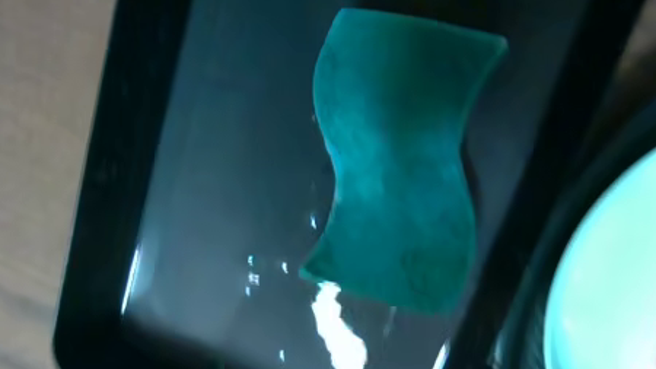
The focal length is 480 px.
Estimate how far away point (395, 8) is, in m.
0.205
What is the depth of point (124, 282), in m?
0.250
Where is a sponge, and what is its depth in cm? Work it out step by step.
Location: (400, 161)
Edges: (373, 300), (418, 17)
Span in pixels = sqrt((418 - 373)^2 + (300 - 17)^2) = 287 px
Physical span: about 11.3 cm
Distance from the camera = focal length * physical span / span in pixels = 480 * 11.3 / 287 = 18.9 cm
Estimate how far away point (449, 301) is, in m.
0.196
